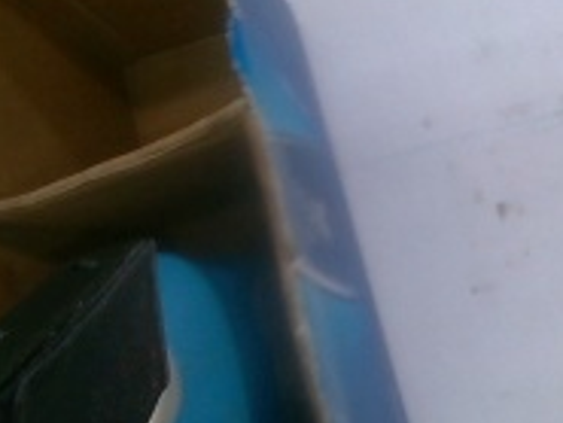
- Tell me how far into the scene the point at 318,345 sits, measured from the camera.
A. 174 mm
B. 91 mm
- A.
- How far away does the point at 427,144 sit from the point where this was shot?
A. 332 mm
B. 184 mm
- A.
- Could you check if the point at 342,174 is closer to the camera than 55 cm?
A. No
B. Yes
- B.
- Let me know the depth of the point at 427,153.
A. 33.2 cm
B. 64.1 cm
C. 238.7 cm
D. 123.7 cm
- A.
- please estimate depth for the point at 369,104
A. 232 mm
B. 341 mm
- B.
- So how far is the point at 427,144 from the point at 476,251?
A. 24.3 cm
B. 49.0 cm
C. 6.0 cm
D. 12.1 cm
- C.
